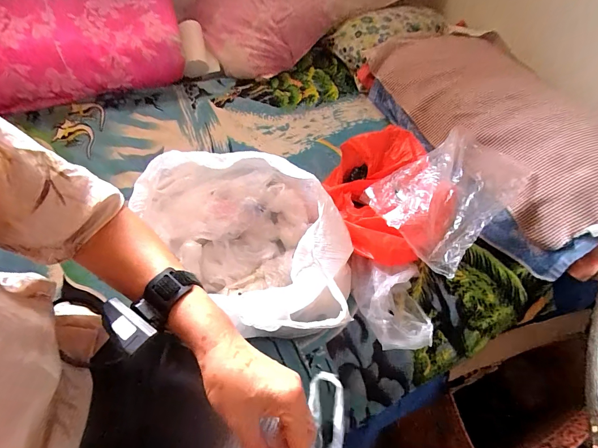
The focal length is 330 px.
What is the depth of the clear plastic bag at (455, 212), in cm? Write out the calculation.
Opposite edges: (502, 153), (418, 257)
True size ≈ 25.4 cm
Apparent size = √((502 - 418)² + (257 - 153)²) = 134 px
Distance from the camera = focal length · true size / apparent size = 330 · 25.4 / 134 = 62.6 cm
